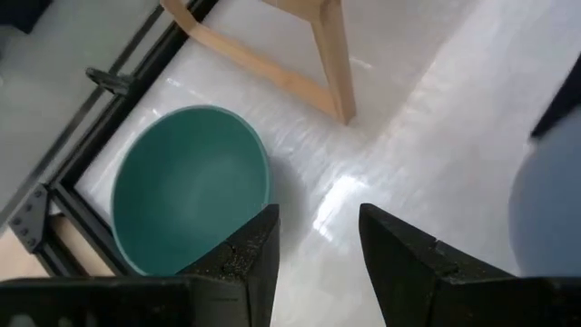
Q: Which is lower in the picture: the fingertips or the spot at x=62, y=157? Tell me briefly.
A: The fingertips are lower in the picture.
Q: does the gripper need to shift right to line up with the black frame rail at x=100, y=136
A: Nope
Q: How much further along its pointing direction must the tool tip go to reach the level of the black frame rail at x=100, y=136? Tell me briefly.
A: Something like 26.1 centimetres.
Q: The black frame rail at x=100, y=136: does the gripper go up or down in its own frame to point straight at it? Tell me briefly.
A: Go down.
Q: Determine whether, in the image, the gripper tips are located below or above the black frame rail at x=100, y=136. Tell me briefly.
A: In the image, the gripper tips are below the black frame rail at x=100, y=136.
